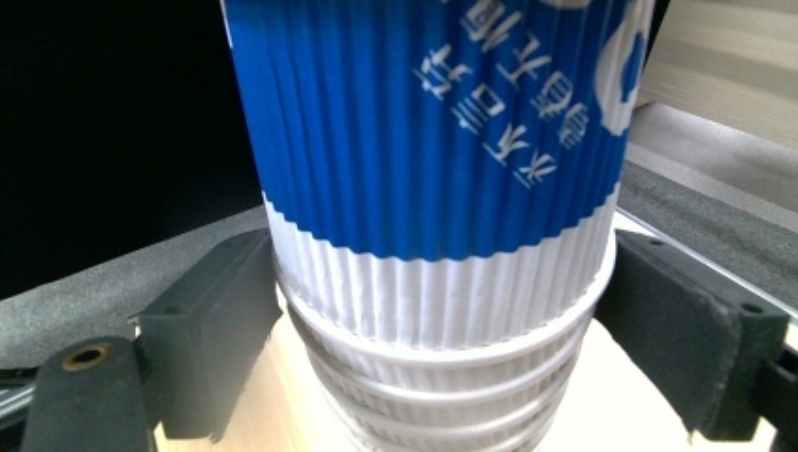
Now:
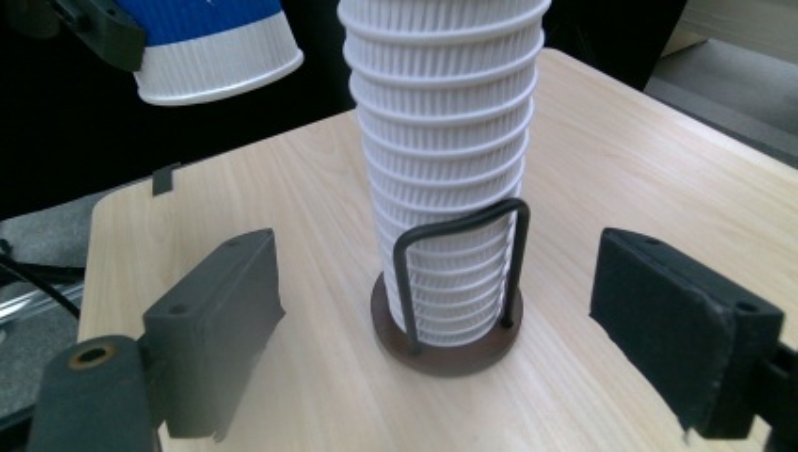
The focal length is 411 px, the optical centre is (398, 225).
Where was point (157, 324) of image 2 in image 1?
on the gripper
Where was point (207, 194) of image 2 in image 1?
hidden
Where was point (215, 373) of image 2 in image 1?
on the gripper
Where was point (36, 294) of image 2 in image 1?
out of view
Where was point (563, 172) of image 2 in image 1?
hidden
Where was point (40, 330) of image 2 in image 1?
out of view
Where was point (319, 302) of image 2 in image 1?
out of view
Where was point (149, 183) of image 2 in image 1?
hidden
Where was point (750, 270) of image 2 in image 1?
out of view
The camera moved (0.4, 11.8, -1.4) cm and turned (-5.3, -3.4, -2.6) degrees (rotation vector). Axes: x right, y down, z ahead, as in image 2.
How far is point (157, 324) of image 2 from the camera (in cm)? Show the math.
In image 1: it moves with the camera, so can't triangulate
Estimated depth ≈ 6.4 cm
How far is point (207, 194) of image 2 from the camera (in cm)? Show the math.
In image 1: hidden, so can't triangulate
Estimated depth ≈ 42.6 cm
